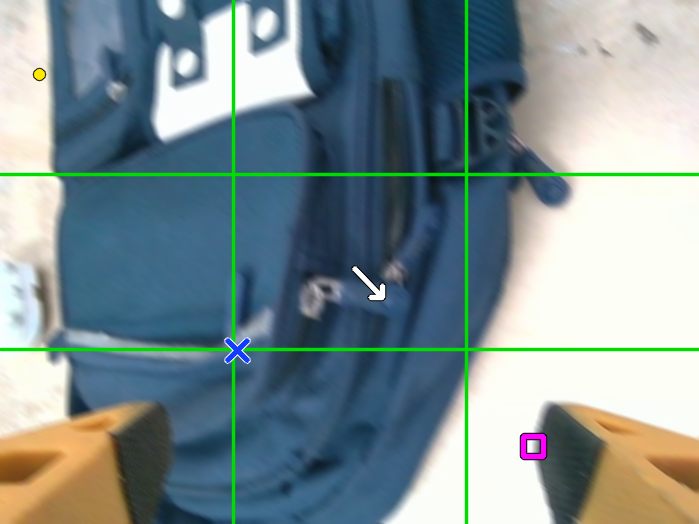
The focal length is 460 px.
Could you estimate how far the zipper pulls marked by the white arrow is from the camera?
roughly 17.9 cm
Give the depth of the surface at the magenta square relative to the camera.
roughly 21.7 cm
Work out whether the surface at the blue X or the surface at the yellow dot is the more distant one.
the surface at the yellow dot
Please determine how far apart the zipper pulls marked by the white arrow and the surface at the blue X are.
roughly 6.2 cm
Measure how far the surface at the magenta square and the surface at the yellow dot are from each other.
roughly 63.4 cm
